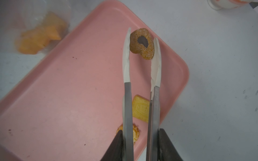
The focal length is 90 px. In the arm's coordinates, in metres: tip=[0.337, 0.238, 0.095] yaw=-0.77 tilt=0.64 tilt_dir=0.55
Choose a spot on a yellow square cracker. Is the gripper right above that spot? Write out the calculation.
Yellow square cracker: at (140, 108)
Where the gripper would land: (138, 135)
Error right in the image ≈ 0.018 m
Error up in the image ≈ 0.020 m
Image right, in the arm's axes = (cos(yaw), sin(yaw)) = (cos(-0.77), sin(-0.77)) = (0.718, -0.696)
Image up, in the arm's axes = (-sin(yaw), cos(yaw)) = (0.696, 0.718)
Move = error right · image right + error up · image up = 0.018 · (0.718, -0.696) + 0.020 · (0.696, 0.718) = (0.027, 0.002) m
Target = tip + move = (0.337, 0.238) + (0.027, 0.002) = (0.364, 0.240) m
Length of the move = √(0.027² + 0.002²) = 0.027 m
Lined up (within 0.02 m)? 0.027 ≥ 0.02, so no
